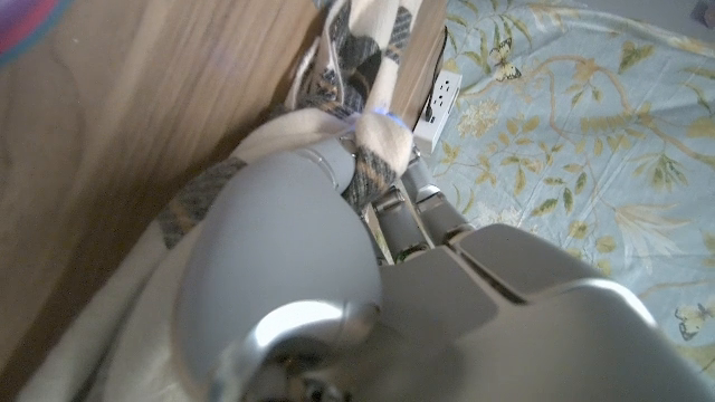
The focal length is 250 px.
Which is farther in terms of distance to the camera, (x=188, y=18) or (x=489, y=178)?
(x=489, y=178)

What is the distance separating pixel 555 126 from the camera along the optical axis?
495 millimetres

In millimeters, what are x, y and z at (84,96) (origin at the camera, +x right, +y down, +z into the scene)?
(-93, -35, 86)

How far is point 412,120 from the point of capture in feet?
1.56

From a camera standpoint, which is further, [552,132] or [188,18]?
[552,132]

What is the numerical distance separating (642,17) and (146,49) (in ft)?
2.51

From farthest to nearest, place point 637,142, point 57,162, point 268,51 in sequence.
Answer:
point 637,142, point 268,51, point 57,162

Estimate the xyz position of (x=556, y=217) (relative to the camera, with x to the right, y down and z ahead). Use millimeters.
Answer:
(388, 17, 470)

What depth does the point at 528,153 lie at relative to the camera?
50.0cm

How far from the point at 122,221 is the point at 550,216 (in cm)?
60.2

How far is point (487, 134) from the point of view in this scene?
0.53 m

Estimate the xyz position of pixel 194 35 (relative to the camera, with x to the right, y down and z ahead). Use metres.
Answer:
(-0.068, -0.068, 0.107)

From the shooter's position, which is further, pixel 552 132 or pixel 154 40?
pixel 552 132

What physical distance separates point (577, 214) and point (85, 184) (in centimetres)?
63.6

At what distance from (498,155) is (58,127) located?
59.8 cm

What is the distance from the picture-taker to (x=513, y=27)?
52.1 centimetres

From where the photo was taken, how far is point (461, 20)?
1.772 feet

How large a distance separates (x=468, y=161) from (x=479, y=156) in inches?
0.92

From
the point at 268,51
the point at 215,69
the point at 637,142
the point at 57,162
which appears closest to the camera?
the point at 57,162

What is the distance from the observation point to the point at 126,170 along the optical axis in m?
0.10

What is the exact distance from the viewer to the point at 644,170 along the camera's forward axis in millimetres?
439

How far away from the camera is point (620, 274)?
431 mm
